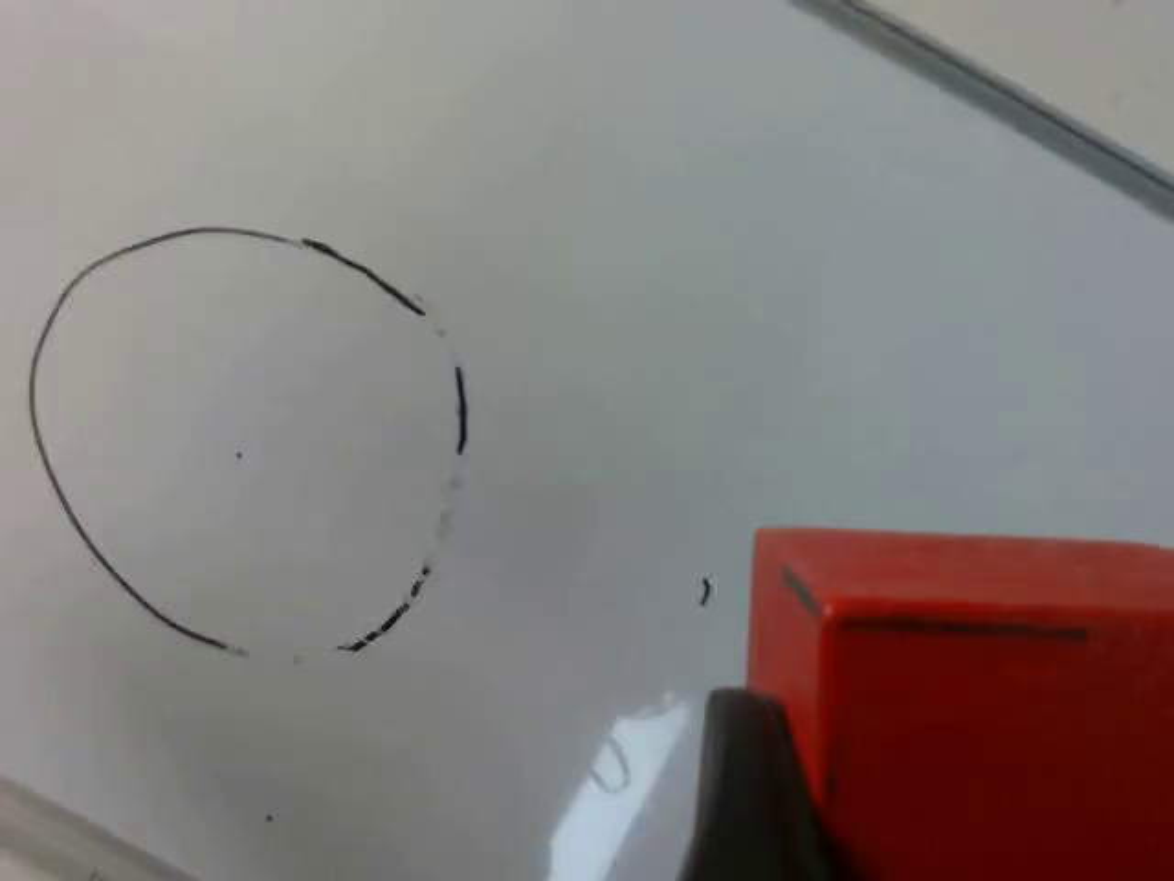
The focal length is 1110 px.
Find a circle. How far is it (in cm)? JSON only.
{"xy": [250, 404], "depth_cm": 35.9}
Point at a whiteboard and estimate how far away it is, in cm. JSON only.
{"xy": [743, 283], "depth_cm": 38.8}
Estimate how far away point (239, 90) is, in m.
0.378
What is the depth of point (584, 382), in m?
0.374
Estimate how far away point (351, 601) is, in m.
0.354
